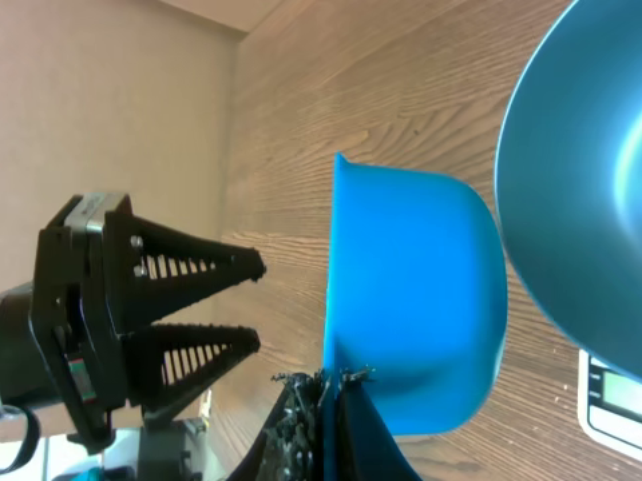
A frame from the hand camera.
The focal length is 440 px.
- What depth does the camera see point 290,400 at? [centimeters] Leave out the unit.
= 7.7
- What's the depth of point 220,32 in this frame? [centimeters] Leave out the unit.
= 81.1
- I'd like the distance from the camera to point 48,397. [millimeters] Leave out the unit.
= 194
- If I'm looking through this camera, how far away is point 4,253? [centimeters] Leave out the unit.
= 68.2
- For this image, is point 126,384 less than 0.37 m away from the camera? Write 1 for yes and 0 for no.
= 1
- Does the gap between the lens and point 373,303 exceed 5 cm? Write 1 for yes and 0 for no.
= 1
